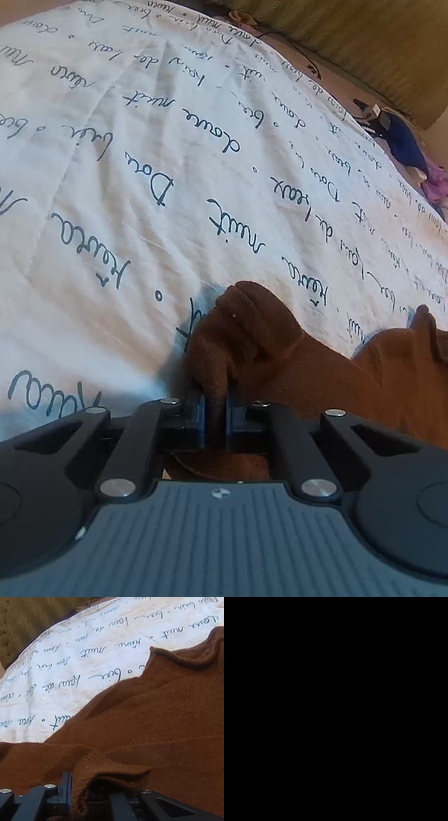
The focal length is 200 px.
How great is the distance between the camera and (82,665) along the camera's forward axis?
301mm

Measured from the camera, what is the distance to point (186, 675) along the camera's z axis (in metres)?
0.195

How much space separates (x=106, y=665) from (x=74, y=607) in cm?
70.9

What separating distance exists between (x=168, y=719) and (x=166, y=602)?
251mm

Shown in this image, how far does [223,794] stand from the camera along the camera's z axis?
110 mm

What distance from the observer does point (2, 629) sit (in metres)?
0.737

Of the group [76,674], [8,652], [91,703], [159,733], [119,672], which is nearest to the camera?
[159,733]

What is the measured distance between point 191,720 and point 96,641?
228 millimetres

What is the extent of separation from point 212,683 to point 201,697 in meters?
0.020

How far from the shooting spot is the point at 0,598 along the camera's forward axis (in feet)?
2.245

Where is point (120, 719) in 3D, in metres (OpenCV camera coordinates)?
(0.008, 0.010, 0.196)

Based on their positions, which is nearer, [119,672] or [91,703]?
[91,703]

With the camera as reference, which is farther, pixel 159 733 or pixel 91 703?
pixel 91 703

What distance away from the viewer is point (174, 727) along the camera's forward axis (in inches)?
6.44

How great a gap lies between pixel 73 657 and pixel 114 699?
0.153 meters

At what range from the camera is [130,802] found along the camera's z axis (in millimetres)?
82

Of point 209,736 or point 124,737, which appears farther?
point 124,737

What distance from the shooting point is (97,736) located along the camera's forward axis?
19.3 centimetres

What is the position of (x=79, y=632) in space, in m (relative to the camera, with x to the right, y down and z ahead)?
(-0.062, -0.161, 0.400)

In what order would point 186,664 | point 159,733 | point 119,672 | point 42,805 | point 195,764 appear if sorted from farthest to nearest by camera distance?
1. point 119,672
2. point 186,664
3. point 159,733
4. point 195,764
5. point 42,805

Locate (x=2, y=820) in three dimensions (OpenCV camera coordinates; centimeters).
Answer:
(-4.1, 4.3, 6.1)

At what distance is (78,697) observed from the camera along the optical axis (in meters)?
0.258

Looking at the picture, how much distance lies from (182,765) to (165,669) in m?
0.110
